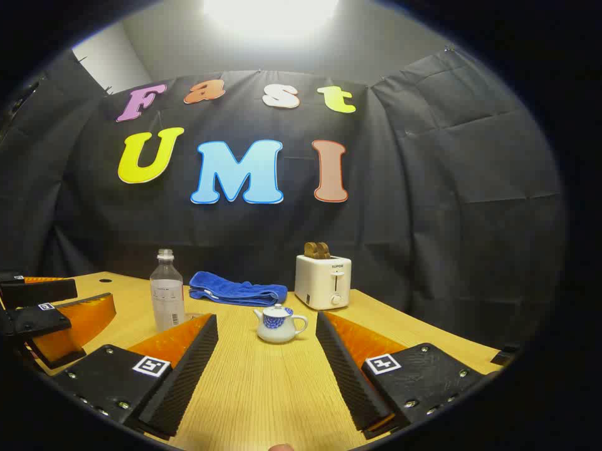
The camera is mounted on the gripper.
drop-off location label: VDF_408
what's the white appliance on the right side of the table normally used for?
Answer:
toasting bread
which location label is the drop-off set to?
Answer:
The drop-off is set to VDF_408.
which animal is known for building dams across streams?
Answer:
the beaver
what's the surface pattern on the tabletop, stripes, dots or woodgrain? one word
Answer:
Woodgrain
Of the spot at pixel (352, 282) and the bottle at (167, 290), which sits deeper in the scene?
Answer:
the spot at pixel (352, 282)
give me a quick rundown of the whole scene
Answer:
A light wood table holds a clear bottle, a folded blue cloth, a small white and blue teapot and a white toaster. Black sheeting hangs behind it with colorful letters reading Fast UMI. Black and orange gripper parts stick in from the bottom and left.
